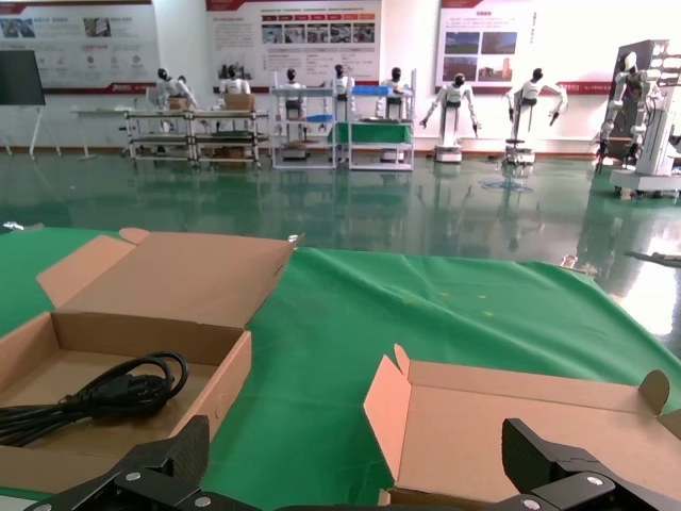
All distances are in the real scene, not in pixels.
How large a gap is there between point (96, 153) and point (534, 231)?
217.51 inches

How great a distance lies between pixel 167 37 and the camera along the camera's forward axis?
5.213 m

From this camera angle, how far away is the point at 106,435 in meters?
0.371

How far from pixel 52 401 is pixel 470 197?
4003mm

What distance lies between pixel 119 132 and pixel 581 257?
550.8 centimetres

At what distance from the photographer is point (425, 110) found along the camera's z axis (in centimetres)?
532.9

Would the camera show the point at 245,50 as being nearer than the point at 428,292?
No

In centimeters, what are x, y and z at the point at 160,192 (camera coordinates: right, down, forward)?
(-177.6, -64.1, 404.0)

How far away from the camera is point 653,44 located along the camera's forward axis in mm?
4302

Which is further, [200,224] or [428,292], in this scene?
[200,224]

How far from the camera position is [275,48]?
5.208 m

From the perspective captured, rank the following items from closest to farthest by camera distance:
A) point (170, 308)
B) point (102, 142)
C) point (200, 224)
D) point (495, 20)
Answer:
point (170, 308) < point (200, 224) < point (495, 20) < point (102, 142)

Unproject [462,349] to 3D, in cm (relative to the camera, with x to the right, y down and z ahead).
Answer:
(14.8, 11.3, 51.5)

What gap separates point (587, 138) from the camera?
5288 millimetres

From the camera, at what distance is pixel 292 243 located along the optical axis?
606 mm

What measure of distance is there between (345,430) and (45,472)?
240mm

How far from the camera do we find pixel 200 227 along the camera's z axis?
3144 mm

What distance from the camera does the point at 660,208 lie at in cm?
391.1

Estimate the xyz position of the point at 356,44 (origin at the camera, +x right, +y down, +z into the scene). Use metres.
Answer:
(0.176, -2.647, 5.134)

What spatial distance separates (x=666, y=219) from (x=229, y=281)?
427.8 cm

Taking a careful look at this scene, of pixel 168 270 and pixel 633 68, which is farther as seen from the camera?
pixel 633 68

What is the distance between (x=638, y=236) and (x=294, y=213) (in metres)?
2.708

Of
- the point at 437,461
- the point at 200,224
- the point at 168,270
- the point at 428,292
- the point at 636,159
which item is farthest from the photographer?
the point at 636,159
